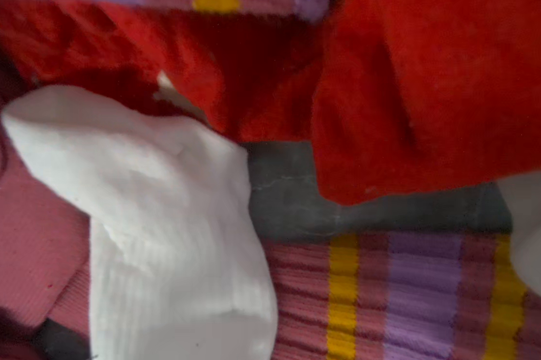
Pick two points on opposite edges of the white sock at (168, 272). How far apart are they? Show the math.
True span ≈ 6.0 cm
Edge pixels: (89, 298), (260, 243)
Span in the image = sqrt((260 - 89)^2 + (298 - 243)^2) = 180 px
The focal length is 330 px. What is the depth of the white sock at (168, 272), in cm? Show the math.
Distance from the camera = focal length * true span / span in the image = 330 * 6.0 / 180 = 11.0 cm
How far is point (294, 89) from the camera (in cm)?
10.5
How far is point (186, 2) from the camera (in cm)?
6.8
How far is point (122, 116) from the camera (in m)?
0.100
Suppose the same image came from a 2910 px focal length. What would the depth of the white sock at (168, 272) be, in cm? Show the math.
Distance from the camera = focal length * true span / span in the image = 2910 * 6.0 / 180 = 97.0 cm
